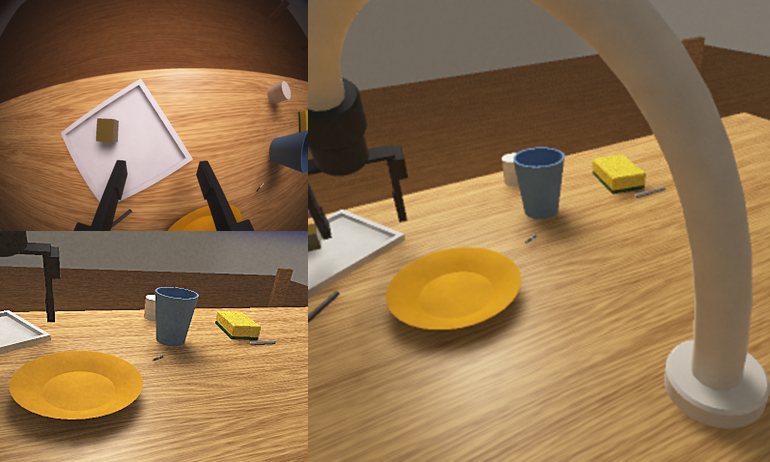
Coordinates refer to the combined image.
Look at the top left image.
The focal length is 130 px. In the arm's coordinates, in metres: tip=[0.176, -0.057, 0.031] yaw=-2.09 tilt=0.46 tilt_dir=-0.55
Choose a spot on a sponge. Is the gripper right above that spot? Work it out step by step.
Sponge: pixel (300, 120)
Where the gripper would land: (160, 162)
Gap right in the picture ≈ 0.396 m
Gap up in the picture ≈ 0.064 m
Picture right, in the arm's axes = (cos(yaw), sin(yaw)) = (cos(-2.09), sin(-2.09)) = (-0.496, -0.868)
Picture up, in the arm's axes = (-sin(yaw), cos(yaw)) = (0.868, -0.496)
Move = gap right · picture right + gap up · picture up = 0.396 · (-0.496, -0.868) + 0.064 · (0.868, -0.496) = (-0.141, -0.375) m
Goal = tip + move = (0.176, -0.057) + (-0.141, -0.375) = (0.035, -0.432) m
Distance to move = √((-0.141)² + (-0.375)²) = 0.401 m
Lined up (within 0.02 m)? 0.401 ≥ 0.02, so no
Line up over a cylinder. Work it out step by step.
Cylinder: pixel (279, 93)
Where the gripper would land: (160, 162)
Gap right in the picture ≈ 0.241 m
Gap up in the picture ≈ 0.118 m
Picture right, in the arm's axes = (cos(yaw), sin(yaw)) = (cos(-2.09), sin(-2.09)) = (-0.496, -0.868)
Picture up, in the arm's axes = (-sin(yaw), cos(yaw)) = (0.868, -0.496)
Move = gap right · picture right + gap up · picture up = 0.241 · (-0.496, -0.868) + 0.118 · (0.868, -0.496) = (-0.017, -0.268) m
Goal = tip + move = (0.176, -0.057) + (-0.017, -0.268) = (0.159, -0.325) m
Distance to move = √((-0.017)² + (-0.268)²) = 0.269 m
Lined up to begin with (within 0.02 m)? 0.269 ≥ 0.02, so no
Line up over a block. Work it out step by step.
Block: pixel (107, 130)
Where the gripper would land: (160, 162)
Gap right in the picture ≈ -0.075 m
Gap up in the picture ≈ 0.046 m
Picture right, in the arm's axes = (cos(yaw), sin(yaw)) = (cos(-2.09), sin(-2.09)) = (-0.496, -0.868)
Picture up, in the arm's axes = (-sin(yaw), cos(yaw)) = (0.868, -0.496)
Move = gap right · picture right + gap up · picture up = -0.075 · (-0.496, -0.868) + 0.046 · (0.868, -0.496) = (0.077, 0.042) m
Goal = tip + move = (0.176, -0.057) + (0.077, 0.042) = (0.253, -0.015) m
Distance to move = √(0.077² + 0.042²) = 0.088 m
Lined up to begin with (within 0.02 m)? 0.088 ≥ 0.02, so no
